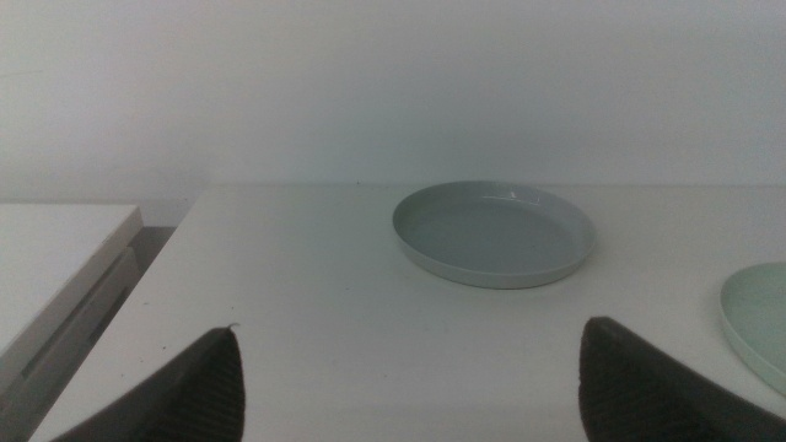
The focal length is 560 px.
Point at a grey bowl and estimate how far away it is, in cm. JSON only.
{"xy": [494, 231], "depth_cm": 53.8}
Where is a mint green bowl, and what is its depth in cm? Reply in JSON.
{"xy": [755, 324], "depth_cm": 41.2}
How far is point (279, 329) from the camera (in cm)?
40.6
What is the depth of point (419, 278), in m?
0.470
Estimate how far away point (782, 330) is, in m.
0.404
